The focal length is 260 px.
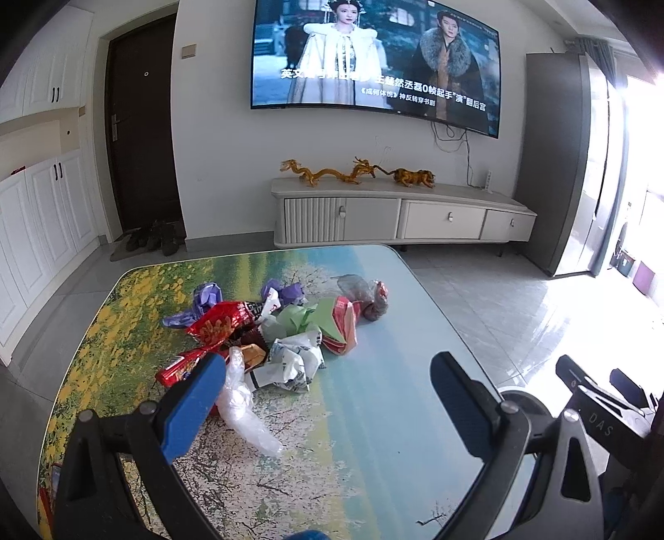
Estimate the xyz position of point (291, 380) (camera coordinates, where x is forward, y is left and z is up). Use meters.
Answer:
(0.236, 0.036, -0.099)

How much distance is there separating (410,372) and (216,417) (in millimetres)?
214

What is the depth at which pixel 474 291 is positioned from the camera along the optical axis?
119.0cm

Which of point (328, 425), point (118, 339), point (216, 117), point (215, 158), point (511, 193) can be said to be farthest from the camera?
point (511, 193)

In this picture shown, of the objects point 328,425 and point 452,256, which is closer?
point 328,425

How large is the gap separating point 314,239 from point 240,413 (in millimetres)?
1096

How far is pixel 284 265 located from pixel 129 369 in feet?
1.014

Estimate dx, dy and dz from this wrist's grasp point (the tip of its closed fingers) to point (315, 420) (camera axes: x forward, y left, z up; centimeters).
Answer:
(8.7, 1.2, -10.0)

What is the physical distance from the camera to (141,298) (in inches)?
14.05

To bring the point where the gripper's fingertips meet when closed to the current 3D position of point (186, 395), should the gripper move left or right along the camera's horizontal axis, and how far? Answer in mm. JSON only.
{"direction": "left", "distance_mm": 48}

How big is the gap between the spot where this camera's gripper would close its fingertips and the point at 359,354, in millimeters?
172

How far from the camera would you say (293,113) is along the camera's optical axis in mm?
1109

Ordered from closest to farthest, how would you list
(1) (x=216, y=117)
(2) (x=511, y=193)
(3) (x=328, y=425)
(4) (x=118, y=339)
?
1. (3) (x=328, y=425)
2. (4) (x=118, y=339)
3. (1) (x=216, y=117)
4. (2) (x=511, y=193)

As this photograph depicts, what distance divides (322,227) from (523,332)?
1.117 m

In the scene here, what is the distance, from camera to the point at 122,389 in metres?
0.212

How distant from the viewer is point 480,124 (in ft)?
3.880

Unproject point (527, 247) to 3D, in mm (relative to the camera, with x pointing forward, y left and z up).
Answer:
(1534, -1554, 253)

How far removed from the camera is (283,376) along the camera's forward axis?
0.217 metres

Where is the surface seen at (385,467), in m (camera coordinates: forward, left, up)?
(0.176, -0.050, -0.165)

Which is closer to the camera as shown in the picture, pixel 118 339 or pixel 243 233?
pixel 118 339

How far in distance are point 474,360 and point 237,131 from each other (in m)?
1.393

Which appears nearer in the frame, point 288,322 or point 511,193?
point 288,322

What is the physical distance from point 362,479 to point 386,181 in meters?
1.409

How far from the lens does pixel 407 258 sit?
4.765 feet

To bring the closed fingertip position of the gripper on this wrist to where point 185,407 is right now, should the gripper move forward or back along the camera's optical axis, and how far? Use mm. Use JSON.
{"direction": "back", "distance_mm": 63}

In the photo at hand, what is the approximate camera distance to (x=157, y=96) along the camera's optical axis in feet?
4.030

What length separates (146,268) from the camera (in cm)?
43.3
